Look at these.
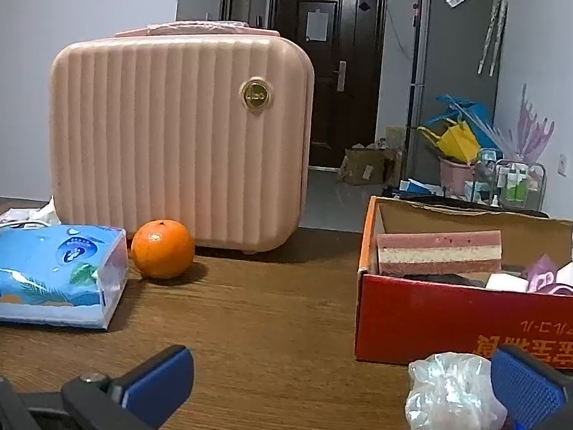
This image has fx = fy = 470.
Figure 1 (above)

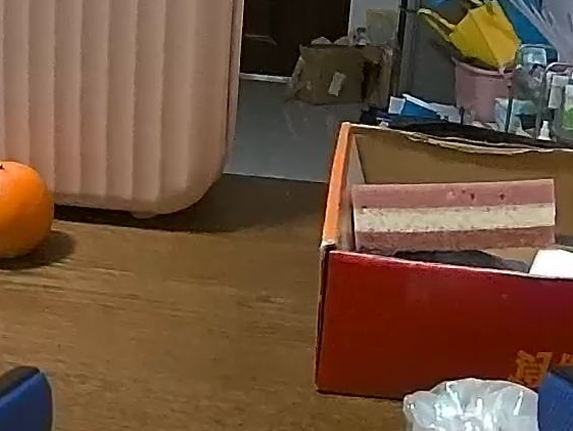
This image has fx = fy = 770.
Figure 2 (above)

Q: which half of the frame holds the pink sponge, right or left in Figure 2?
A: right
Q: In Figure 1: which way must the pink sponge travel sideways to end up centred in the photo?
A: left
